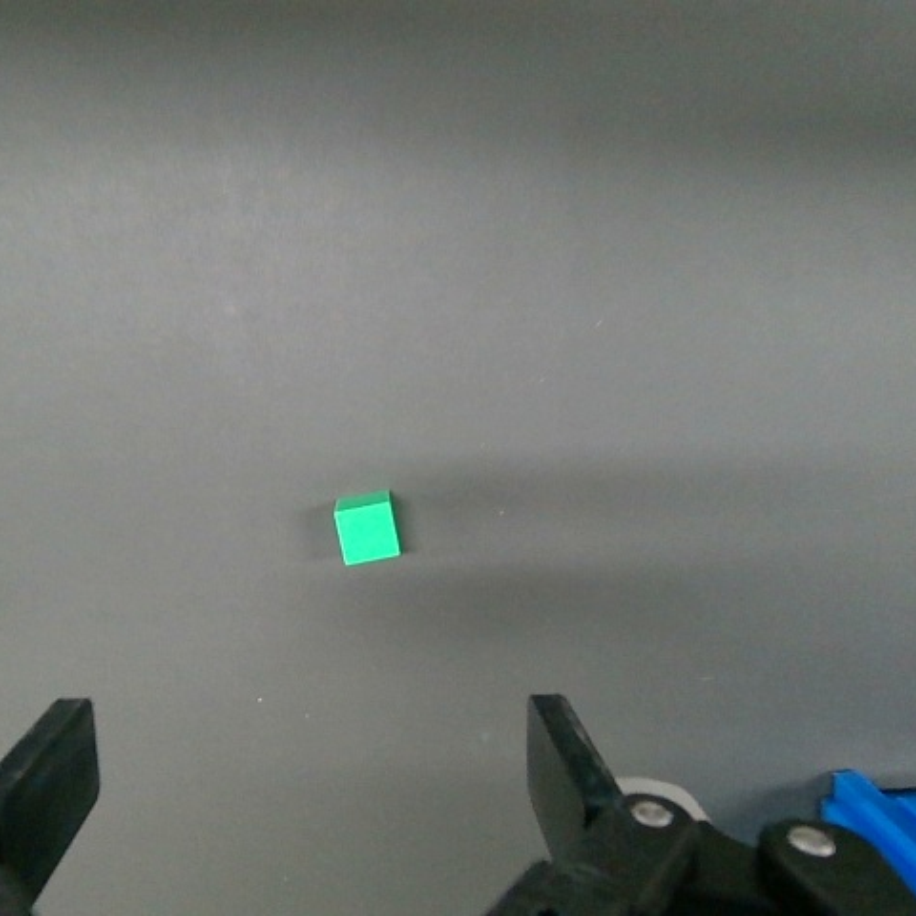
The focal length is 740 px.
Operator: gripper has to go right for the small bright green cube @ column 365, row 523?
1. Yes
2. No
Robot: 1
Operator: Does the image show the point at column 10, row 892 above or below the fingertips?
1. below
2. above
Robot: 1
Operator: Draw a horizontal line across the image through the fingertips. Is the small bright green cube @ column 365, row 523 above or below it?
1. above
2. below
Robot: 1
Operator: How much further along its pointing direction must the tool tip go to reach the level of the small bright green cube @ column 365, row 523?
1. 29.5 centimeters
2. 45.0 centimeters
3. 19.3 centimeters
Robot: 1
